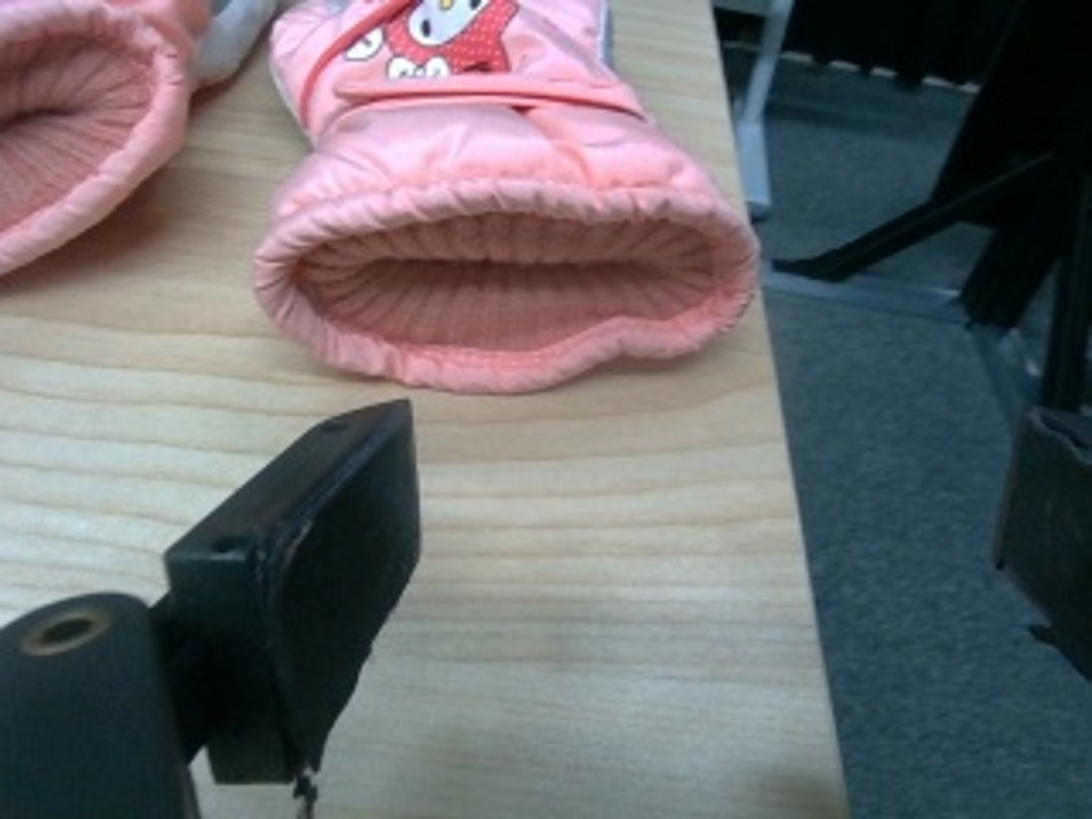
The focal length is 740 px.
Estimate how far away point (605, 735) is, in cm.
11.6
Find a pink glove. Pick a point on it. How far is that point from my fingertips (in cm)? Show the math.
Where the fingertips would meet: at (691, 465), depth ≈ 11.2 cm
Pink glove: at (506, 243), depth ≈ 14.0 cm
Forward = object depth − fingertip depth = 14.0 − 11.2 = 2.8 cm
Right of the fingertips ≈ -3.3 cm
Down from the fingertips ≈ -4.0 cm
Straight-line distance = √(forward² + right² + down²) = √(2.8² + (-3.3)² + (-4.0)²) = 5.9 cm
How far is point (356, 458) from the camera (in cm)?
8.1
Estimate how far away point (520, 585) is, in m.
0.13
